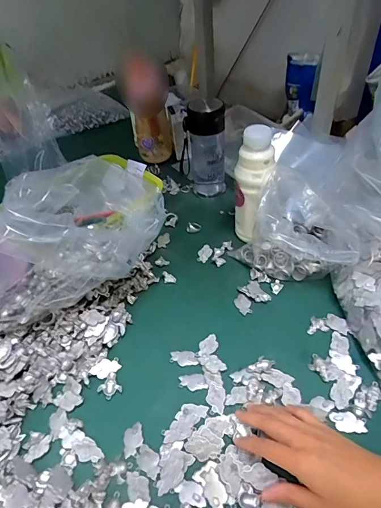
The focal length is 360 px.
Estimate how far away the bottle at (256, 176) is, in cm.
58.8
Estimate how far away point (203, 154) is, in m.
0.676
